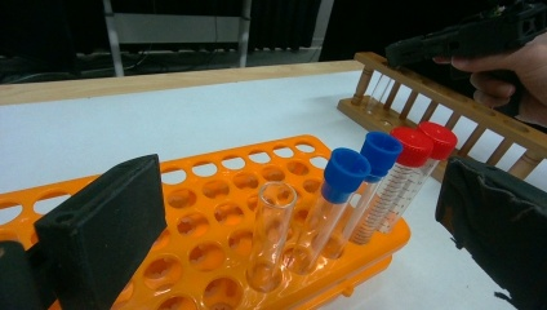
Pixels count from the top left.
How far off is the orange rack at (212, 244) from point (268, 51)?

approx. 2.554 metres

What's the distance between point (243, 221) and point (292, 270)?

approx. 0.041 metres

What's the difference between how far point (39, 111) is and how far point (243, 221) is from the camera?

approx. 0.129 metres

